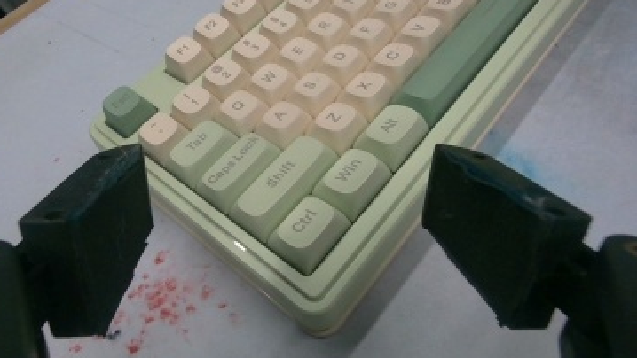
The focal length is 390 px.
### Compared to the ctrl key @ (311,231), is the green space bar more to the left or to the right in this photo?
right

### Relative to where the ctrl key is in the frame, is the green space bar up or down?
up

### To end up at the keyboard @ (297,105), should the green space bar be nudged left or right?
left

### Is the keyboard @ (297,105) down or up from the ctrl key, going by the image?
up

